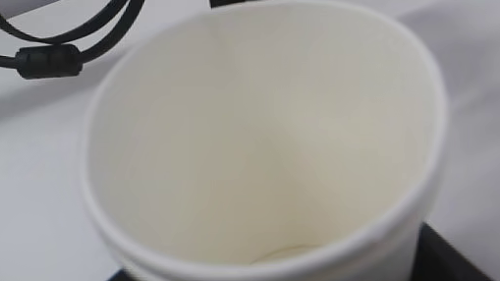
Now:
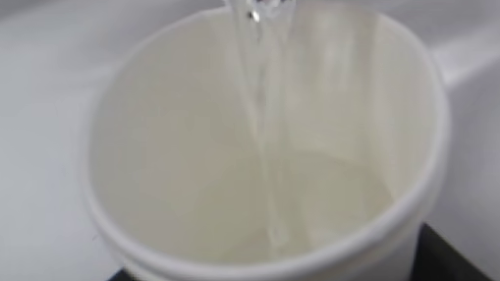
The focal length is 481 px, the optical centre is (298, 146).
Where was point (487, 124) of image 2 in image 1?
[481, 179]
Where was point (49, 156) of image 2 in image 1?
[81, 217]
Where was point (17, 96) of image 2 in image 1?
[53, 164]
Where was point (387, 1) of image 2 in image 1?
hidden
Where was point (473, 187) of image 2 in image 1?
[468, 237]
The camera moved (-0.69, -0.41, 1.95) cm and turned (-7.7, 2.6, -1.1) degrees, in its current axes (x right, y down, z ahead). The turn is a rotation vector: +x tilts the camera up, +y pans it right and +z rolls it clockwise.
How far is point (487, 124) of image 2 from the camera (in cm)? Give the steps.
Same point in image 1: (481, 179)
Lens distortion: small
Corrected for the turn = (481, 179) rotated by (7.7, -2.6, 1.1) degrees = (456, 117)
Disparity in x = 456 − 487 = -31 px
Pixels from centre = 456 − 298 = 158 px
Depth = (focal length × move right − pixels from centre × move ahead) ÷ disparity = (481 × (-0.69) − 158 × 1.95) ÷ (-31) = (-331.89 − 308.1) ÷ (-31) = -639.99 ÷ (-31) = 20.6 cm
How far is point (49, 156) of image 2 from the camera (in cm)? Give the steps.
Same point in image 1: (81, 217)
Lens distortion: small
Corrected for the turn = (81, 217) rotated by (7.7, -2.6, 1.1) degrees = (56, 148)
Disparity in y = 148 − 156 = -8 px, too small to triangulate
Estimated depth ≈ 24.3 cm
